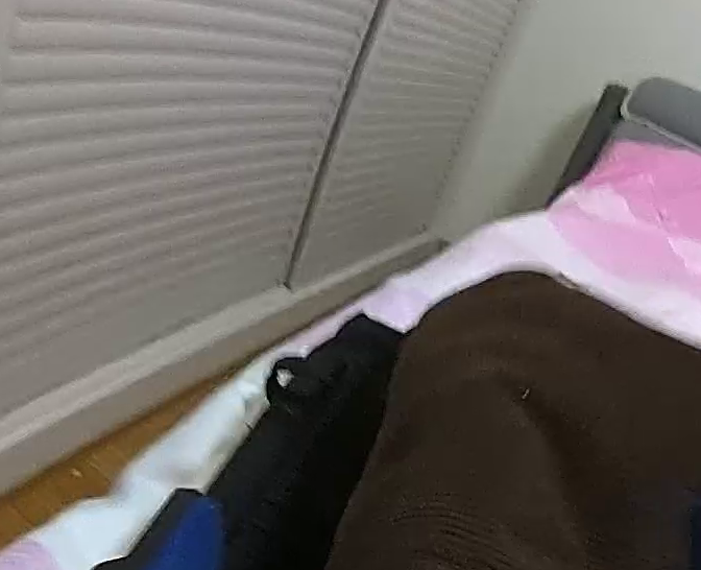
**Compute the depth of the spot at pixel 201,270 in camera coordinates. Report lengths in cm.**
The depth of the spot at pixel 201,270 is 125.3 centimeters.

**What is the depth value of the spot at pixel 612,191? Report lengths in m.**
The spot at pixel 612,191 is at a depth of 1.141 meters.

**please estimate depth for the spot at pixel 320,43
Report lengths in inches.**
The distance between the lens and the spot at pixel 320,43 is 47.3 inches.

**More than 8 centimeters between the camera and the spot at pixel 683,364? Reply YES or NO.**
YES

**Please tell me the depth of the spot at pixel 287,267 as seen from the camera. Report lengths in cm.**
In camera coordinates, the spot at pixel 287,267 has a depth of 155.2 centimeters.

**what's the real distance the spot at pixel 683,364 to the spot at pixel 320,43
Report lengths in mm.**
Measured in 3D, the distance from the spot at pixel 683,364 to the spot at pixel 320,43 is 1144 millimeters.

